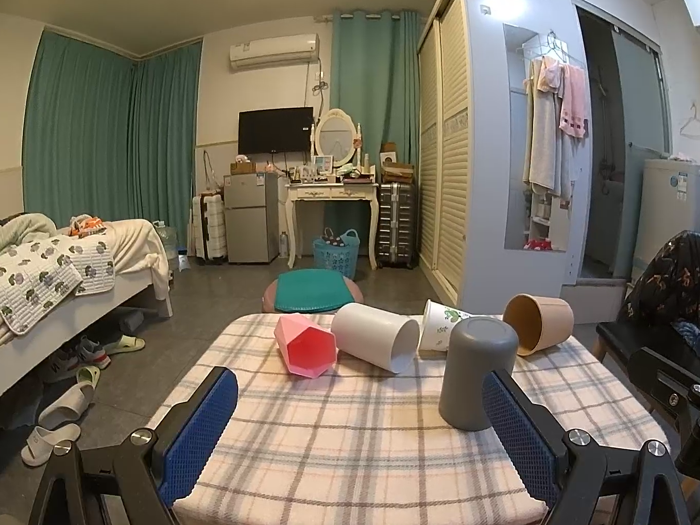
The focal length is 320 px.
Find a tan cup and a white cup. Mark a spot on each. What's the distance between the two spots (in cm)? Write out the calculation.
Tan cup: pixel (543, 321), depth ≈ 37.5 cm
White cup: pixel (383, 338), depth ≈ 37.1 cm
Gap in the image plane ≈ 22.1 cm
Depth gap = 37.5 - 37.1 = 0.4 cm
Distance = √(gap in the image plane² + depth gap²) = √(22.1² + 0.4²) = 22.1 cm
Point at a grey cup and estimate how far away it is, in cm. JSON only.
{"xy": [483, 344], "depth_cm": 26.5}
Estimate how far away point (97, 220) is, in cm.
124.5
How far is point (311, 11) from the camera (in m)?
2.244
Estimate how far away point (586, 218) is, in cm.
140.6
